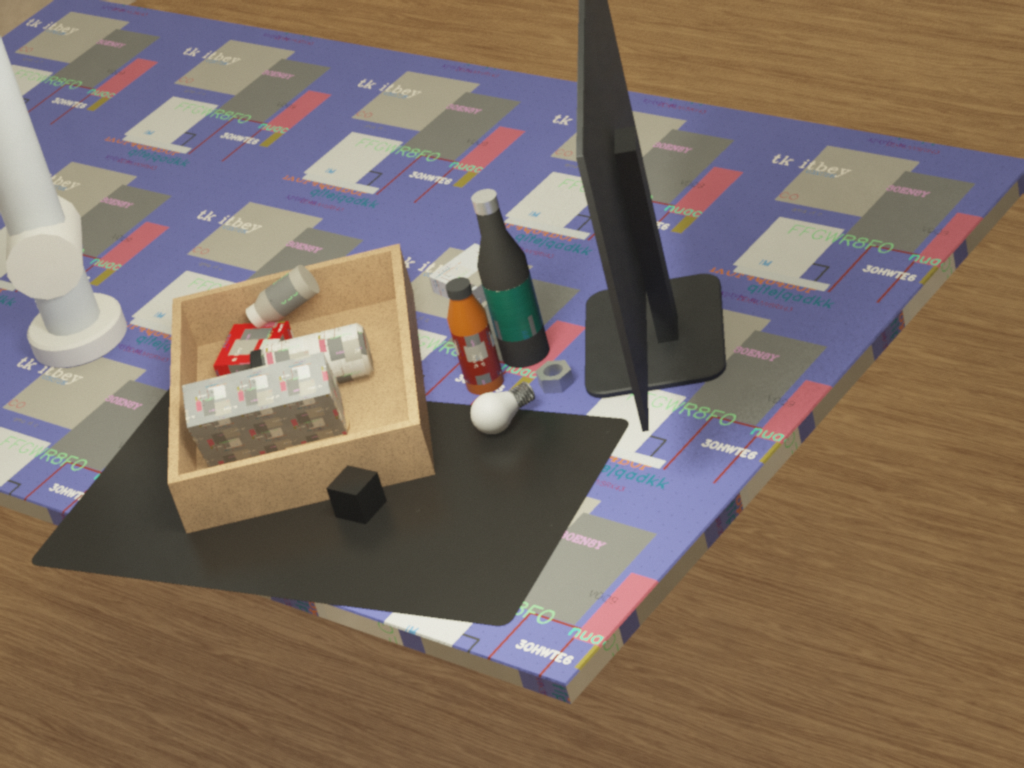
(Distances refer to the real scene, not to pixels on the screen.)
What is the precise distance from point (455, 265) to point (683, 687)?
85.6cm

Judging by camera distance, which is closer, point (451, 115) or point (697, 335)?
point (697, 335)

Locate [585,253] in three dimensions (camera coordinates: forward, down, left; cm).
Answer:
(335.0, -16.8, -9.4)

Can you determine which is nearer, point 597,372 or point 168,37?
point 597,372

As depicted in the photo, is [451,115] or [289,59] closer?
[451,115]

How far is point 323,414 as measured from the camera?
10.131 ft

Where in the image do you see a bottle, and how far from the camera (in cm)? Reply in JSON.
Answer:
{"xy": [473, 339], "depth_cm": 309.9}

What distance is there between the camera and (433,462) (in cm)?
305.4

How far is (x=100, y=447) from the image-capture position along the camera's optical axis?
3.237 meters

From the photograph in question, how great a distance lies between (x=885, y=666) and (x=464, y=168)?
958mm

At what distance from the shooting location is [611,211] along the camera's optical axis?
286.2cm

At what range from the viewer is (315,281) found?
3305 millimetres

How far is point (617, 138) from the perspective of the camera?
3008mm

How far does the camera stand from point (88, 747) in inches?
159.34

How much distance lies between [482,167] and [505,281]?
1.690 feet

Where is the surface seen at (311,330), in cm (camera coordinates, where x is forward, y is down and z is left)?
(334.0, -6.9, 25.7)

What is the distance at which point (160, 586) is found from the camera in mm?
4338

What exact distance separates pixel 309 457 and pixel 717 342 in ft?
1.665
